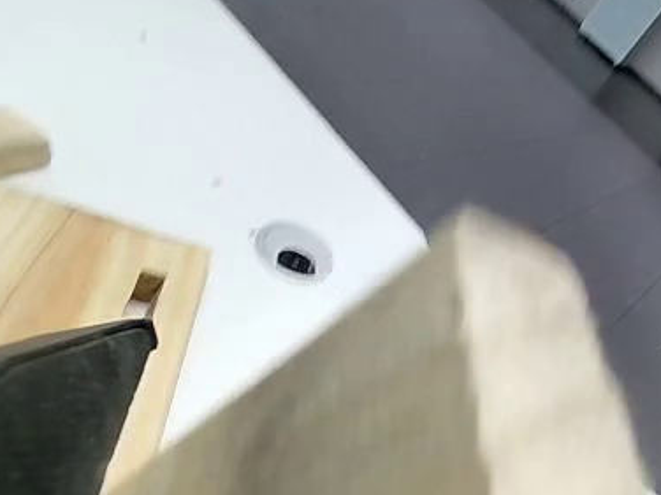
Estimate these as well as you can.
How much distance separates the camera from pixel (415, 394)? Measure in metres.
0.059
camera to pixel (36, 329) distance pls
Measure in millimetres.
226
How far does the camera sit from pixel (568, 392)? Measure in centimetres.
5.7
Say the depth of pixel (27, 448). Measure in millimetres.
70
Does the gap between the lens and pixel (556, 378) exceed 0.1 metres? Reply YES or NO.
NO.
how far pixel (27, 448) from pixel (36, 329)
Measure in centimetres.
17.3
